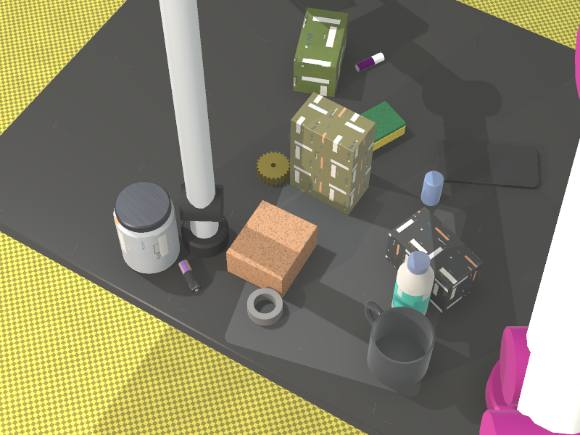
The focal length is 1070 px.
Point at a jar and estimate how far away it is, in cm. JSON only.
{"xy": [146, 227], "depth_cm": 145.4}
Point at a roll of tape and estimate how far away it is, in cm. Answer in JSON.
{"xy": [264, 317], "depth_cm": 149.8}
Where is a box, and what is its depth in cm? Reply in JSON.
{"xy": [330, 152], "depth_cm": 151.3}
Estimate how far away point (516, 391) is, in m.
1.318
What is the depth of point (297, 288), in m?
1.545
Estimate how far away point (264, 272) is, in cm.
150.0
